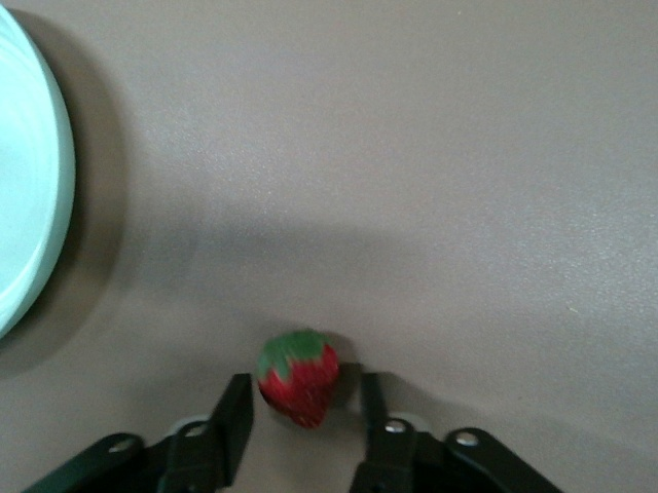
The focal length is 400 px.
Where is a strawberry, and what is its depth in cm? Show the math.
Position in the image: (298, 378)
Edge pixels: (282, 413), (311, 330)
Span in pixels = sqrt((311 - 282)**2 + (413 - 330)**2) = 88 px
Real span ~ 3.2 cm
Depth = focal length * real span / span in pixels = 400 * 3.2 / 88 = 14.5 cm
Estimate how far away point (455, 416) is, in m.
0.15
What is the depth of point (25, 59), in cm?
17.9
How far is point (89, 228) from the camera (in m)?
0.19
